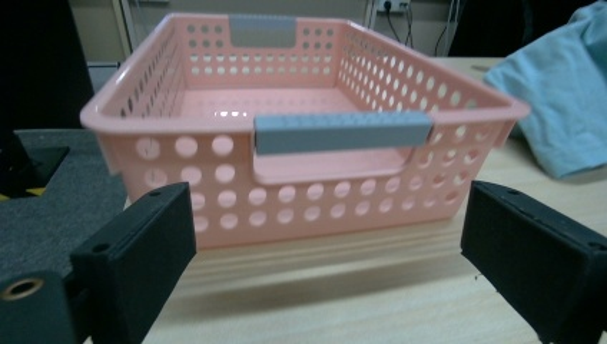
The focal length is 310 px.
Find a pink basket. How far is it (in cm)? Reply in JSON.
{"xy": [219, 69], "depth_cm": 37.4}
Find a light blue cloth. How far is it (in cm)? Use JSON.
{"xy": [553, 75], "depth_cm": 29.0}
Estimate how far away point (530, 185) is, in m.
0.249
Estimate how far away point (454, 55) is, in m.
1.536
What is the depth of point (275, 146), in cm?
12.6
